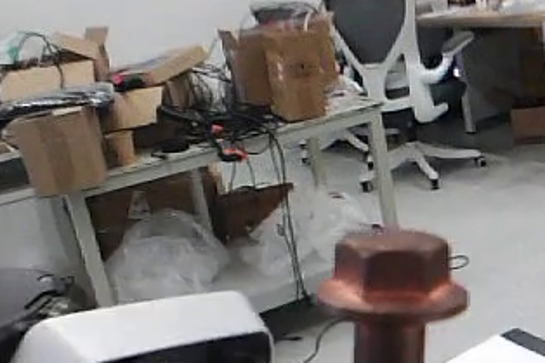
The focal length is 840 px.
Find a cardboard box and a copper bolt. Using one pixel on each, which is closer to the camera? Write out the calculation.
Cardboard box: pixel (58, 143), depth ≈ 233.1 cm
Copper bolt: pixel (391, 285), depth ≈ 9.6 cm
Depths: 9.6 < 233.1
Closer to the camera: copper bolt
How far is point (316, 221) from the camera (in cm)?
308.1
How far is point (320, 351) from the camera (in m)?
2.739
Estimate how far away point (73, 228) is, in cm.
250.6
